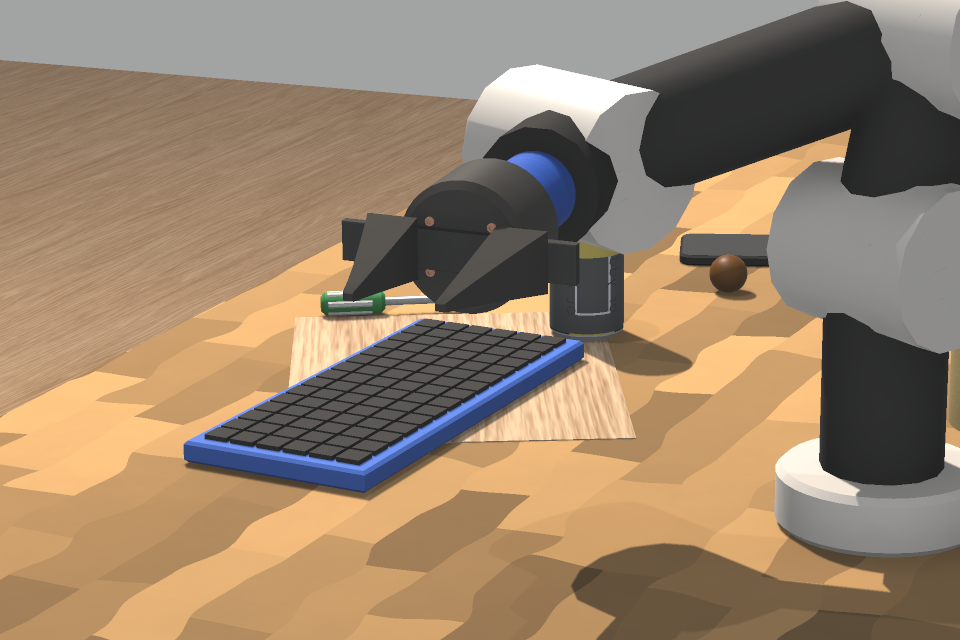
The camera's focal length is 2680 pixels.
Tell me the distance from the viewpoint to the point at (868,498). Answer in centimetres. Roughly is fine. 149
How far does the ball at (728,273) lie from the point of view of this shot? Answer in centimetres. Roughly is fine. 200
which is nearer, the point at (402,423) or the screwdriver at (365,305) point at (402,423)
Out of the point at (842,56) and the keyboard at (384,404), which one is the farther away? keyboard at (384,404)
